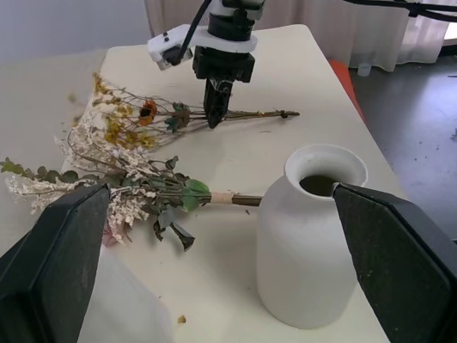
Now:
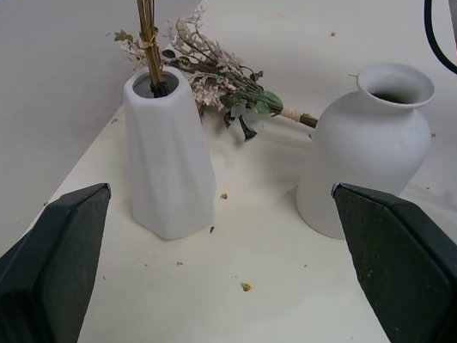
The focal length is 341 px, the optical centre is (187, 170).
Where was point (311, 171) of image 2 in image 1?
[261, 265]
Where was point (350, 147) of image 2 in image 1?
[289, 235]
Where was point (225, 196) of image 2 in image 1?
[183, 319]
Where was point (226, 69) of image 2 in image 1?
[138, 175]
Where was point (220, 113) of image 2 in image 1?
[147, 222]
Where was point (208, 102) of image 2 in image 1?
[131, 221]
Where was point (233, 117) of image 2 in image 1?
[163, 228]
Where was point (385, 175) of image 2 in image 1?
[335, 251]
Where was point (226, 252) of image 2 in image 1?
out of view
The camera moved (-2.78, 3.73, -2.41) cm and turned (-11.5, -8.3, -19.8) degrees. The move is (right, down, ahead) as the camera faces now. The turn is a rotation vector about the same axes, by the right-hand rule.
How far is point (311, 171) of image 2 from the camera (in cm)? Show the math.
Same point in image 1: (261, 265)
Lens distortion: small
Corrected for the turn = (261, 265) rotated by (11.5, 8.3, 19.8) degrees = (284, 225)
Disparity in y = 225 - 171 = 54 px
Pixels from centre = 225 - 170 = 55 px
Depth = (focal length * move down - pixels from centre * move ahead) / disparity = (341 * 3.73 - 55 * (-2.41)) / 54 = (1271.93 - (-132.55)) / 54 = 1404.48 / 54 = 26.0 cm
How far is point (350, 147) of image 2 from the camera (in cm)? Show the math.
Same point in image 1: (289, 235)
Lens distortion: small
Corrected for the turn = (289, 235) rotated by (11.5, 8.3, 19.8) degrees = (323, 208)
Disparity in y = 208 - 147 = 61 px
Pixels from centre = 208 - 170 = 38 px
Depth = (focal length * move down - pixels from centre * move ahead) / disparity = (341 * 3.73 - 38 * (-2.41)) / 61 = (1271.93 - (-91.58)) / 61 = 1363.51 / 61 = 22.4 cm
